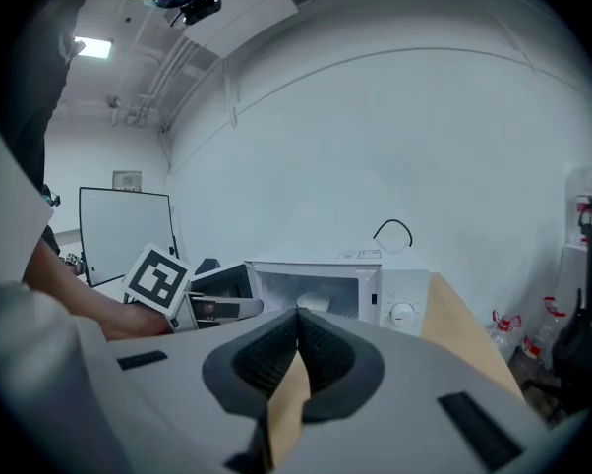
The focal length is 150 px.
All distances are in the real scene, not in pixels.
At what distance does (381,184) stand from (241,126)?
116.3 cm

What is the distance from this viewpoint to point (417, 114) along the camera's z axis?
497 mm

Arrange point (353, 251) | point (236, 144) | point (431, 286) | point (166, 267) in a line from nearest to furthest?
point (166, 267)
point (353, 251)
point (431, 286)
point (236, 144)

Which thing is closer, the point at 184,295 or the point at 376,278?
the point at 184,295

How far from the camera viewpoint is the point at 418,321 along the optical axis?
0.608ft

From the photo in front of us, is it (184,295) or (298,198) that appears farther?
(298,198)

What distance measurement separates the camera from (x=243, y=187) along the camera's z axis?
3.624 feet

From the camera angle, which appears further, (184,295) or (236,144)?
(236,144)

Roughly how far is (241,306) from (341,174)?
0.785 meters

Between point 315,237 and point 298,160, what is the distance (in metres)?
0.489

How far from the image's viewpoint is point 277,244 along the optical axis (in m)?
1.034

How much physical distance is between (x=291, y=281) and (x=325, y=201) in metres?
0.492

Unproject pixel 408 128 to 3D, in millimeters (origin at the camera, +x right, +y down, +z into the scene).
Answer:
(575, -558, 541)

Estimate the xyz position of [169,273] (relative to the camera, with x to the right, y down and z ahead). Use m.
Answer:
(-0.146, 0.043, 0.141)

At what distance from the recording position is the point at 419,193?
0.587 meters

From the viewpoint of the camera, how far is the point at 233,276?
35.1 centimetres

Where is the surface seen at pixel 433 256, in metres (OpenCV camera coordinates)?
(0.703, 0.103, 0.594)

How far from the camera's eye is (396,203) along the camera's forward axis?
0.650 meters

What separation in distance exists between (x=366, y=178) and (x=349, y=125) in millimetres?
325

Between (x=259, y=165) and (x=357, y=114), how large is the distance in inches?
28.51

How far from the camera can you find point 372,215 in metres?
0.719

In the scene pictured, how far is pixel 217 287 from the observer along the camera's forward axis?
1.039ft

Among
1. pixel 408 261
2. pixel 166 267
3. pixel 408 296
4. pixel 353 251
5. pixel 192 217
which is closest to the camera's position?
pixel 166 267
